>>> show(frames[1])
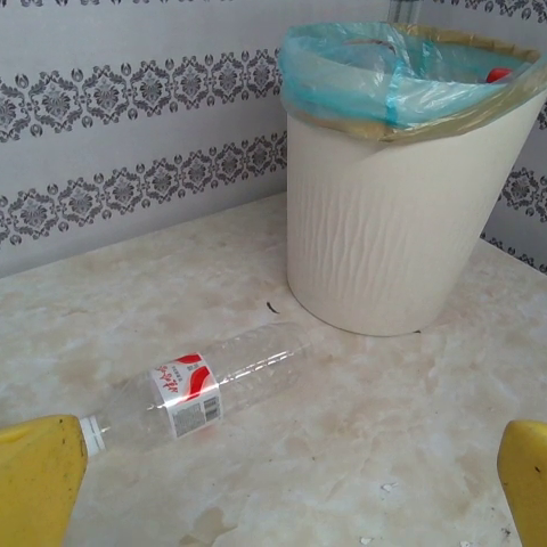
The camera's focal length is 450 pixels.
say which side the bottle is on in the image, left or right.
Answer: left
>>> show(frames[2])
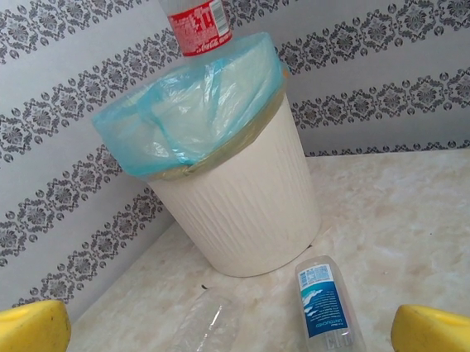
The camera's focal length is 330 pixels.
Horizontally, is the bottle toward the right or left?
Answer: right
